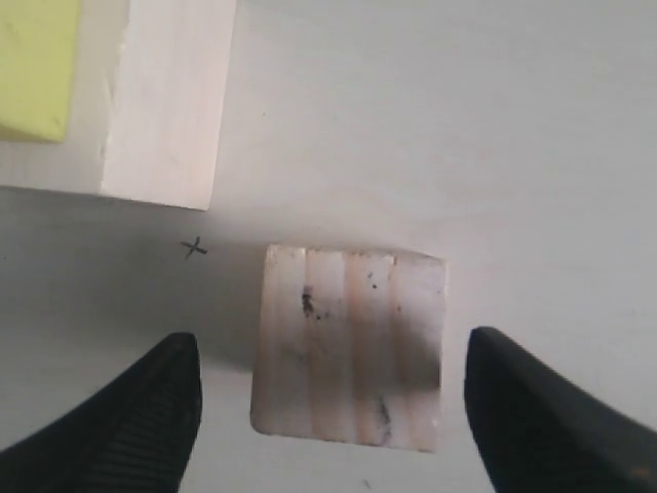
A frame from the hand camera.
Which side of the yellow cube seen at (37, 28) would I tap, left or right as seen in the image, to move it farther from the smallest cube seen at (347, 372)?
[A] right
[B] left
A

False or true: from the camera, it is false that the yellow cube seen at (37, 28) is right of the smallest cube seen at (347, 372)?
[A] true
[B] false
A

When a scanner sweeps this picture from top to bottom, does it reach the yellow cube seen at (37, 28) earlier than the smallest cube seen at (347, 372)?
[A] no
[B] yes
B

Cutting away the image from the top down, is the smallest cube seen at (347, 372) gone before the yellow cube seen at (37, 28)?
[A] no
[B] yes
A

